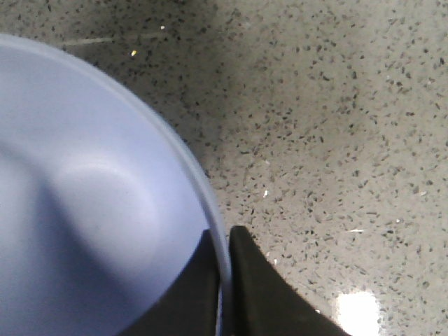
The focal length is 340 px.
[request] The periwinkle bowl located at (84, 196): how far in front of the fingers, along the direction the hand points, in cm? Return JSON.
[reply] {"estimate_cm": 3}
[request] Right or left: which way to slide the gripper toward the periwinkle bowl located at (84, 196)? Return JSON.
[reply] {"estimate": "left"}
